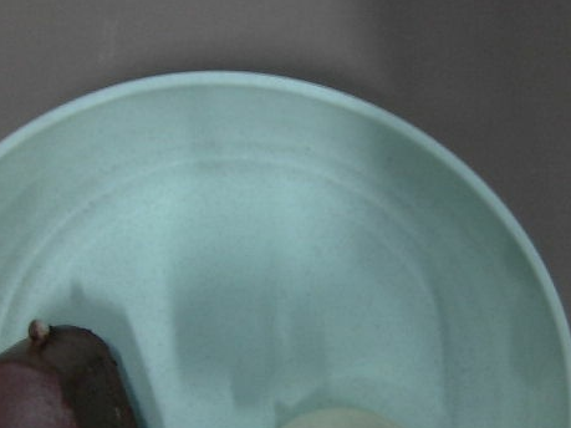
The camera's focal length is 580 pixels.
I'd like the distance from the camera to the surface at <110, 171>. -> Roughly 0.171m.
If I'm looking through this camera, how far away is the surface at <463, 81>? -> Looks like 0.172m.
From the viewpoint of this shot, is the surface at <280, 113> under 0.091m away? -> no
